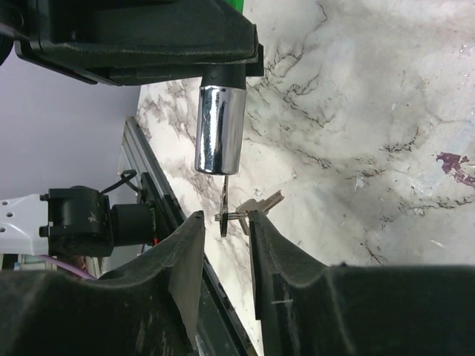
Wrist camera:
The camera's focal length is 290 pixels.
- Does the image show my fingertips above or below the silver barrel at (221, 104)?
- The fingertips appear below the silver barrel at (221, 104) in the image.
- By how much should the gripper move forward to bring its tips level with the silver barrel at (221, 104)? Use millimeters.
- Estimated 24 millimeters.
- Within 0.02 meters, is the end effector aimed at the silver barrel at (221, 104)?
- No.
